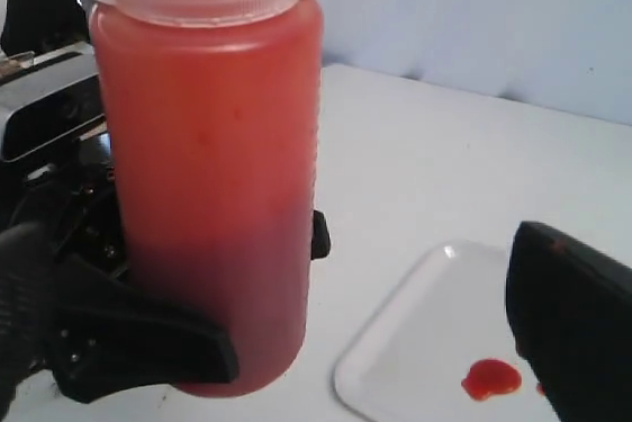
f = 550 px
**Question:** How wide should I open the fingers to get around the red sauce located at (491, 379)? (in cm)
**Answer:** 2.6 cm

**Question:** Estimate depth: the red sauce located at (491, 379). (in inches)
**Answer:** 15.6 in

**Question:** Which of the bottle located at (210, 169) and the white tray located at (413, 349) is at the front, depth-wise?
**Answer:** the bottle

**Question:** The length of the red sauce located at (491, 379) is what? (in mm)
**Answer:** 41 mm

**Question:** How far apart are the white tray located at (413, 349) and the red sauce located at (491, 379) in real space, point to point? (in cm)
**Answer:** 6.2 cm

